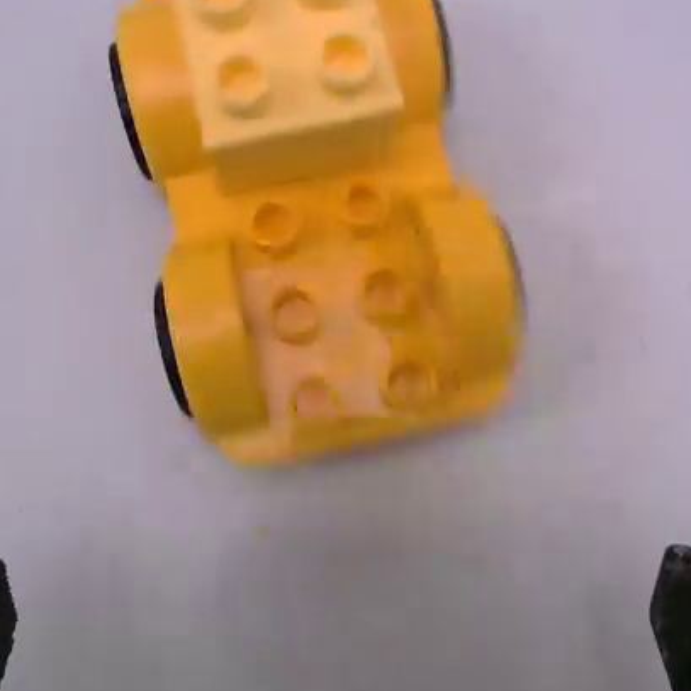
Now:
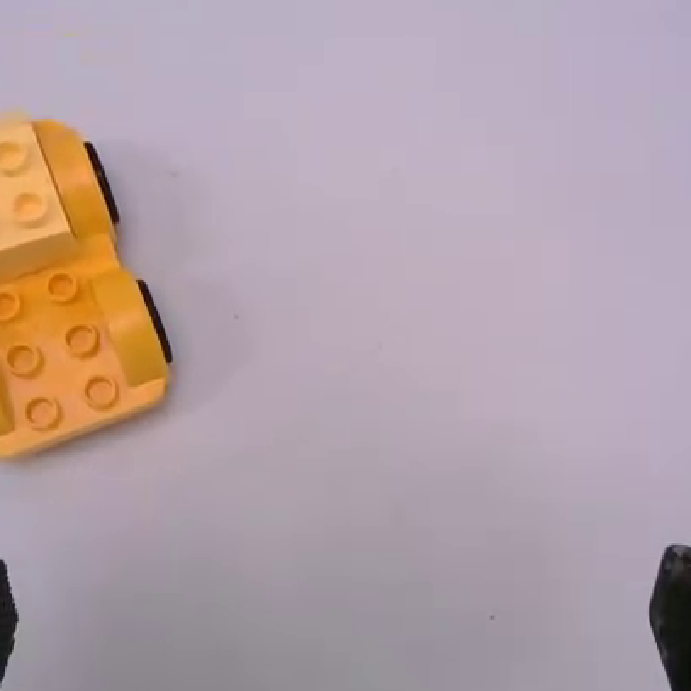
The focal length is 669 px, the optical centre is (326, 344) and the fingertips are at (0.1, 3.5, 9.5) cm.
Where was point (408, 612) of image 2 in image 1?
out of view
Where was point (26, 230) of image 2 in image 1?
[336, 97]
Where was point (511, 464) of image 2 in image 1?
out of view
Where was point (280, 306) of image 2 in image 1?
[673, 274]
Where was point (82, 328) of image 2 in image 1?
[388, 275]
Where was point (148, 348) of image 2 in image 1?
[494, 319]
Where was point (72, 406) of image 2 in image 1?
[358, 398]
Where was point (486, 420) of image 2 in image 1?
out of view
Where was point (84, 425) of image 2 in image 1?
[373, 430]
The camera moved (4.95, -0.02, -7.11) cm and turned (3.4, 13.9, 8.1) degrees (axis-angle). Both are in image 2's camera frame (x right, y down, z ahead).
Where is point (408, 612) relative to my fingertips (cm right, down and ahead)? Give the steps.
Match in image 1: out of view, so can't triangulate
Estimated depth ≈ 20.4 cm
Right of the camera = (x - centre x) · depth / focal length = (408 - 326) · 20.4 / 669 = 2.5 cm
Down from the camera = (y - centre y) · depth / focal length = (612 - 344) · 20.4 / 669 = 8.2 cm
Offset = (right, down, depth) - fingertips = (2.5, 8.2, 20.4) - (0.1, 3.5, 9.5) = (2.4, 4.7, 10.9) cm
Between the fingers? no
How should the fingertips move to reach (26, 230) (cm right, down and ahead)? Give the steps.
Match in image 1: (336, 97)
Lens distortion: small
Corrected for the turn = (336, 97) rotated by (-3.4, -13.9, -8.1) degrees = (140, 147)
Parallax in x = 140 - 26 = 114 px
Pixels from centre = 140 - 326 = -186 px
Depth = (focal length · move right - pixels from centre · move ahead) / parallax = (669 · 4.95 - (-186) · (-7.11)) / 114 = (3311.55 - 1322.46) / 114 = 1989.09 / 114 = 17.4 cm
Right of the camera = (x - centre x) · depth / focal length = (26 - 326) · 17.4 / 669 = -7.8 cm
Down from the camera = (y - centre y) · depth / focal length = (230 - 344) · 17.4 / 669 = -3.0 cm
Offset = (right, down, depth) - fingertips = (-7.8, -3.0, 17.4) - (0.1, 3.5, 9.5) = (-7.9, -6.5, 7.9) cm
Between the fingers? no
